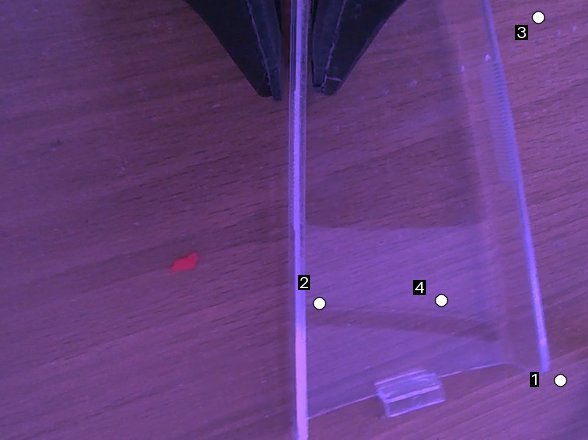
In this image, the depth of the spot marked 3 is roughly 11.1 centimeters.
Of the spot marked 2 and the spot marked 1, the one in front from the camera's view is the spot marked 2.
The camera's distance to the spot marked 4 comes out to 12.8 centimeters.
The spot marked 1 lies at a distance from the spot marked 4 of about 6.9 centimeters.
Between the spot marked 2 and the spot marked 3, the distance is 10.4 centimeters.
